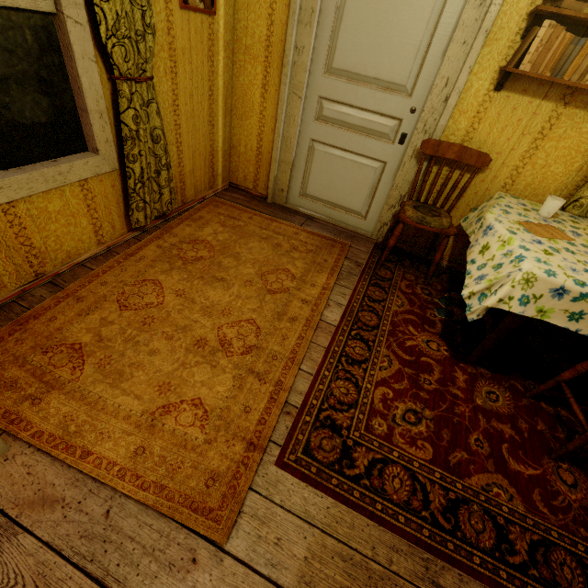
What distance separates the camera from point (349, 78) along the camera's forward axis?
262 centimetres

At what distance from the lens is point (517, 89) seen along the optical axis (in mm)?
2193

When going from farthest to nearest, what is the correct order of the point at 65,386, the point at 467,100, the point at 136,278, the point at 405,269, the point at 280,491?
the point at 405,269 > the point at 467,100 > the point at 136,278 > the point at 65,386 > the point at 280,491

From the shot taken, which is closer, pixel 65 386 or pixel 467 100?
pixel 65 386

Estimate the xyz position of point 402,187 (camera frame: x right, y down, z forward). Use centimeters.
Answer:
(107, -104, 288)

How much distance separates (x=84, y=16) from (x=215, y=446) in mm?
2392

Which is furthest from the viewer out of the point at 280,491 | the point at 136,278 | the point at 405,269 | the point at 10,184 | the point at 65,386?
the point at 405,269

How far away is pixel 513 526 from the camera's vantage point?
1.40m

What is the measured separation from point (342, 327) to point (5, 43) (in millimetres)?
2436

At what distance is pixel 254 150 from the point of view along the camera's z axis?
328cm

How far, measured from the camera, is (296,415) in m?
1.62

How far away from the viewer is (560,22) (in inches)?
76.4

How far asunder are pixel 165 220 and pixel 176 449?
7.08 ft

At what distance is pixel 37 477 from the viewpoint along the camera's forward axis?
1234 millimetres

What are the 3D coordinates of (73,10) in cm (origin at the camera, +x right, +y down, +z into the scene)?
(-117, -151, 156)

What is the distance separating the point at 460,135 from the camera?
248 centimetres

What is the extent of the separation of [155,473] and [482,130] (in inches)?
127

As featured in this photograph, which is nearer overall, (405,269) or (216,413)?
(216,413)

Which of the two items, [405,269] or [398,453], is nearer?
[398,453]

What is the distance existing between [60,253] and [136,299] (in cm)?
62

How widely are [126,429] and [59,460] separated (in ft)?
0.88

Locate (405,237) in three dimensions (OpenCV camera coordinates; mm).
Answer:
(1196, -605, 3150)

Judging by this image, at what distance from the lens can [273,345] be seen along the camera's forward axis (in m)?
1.94
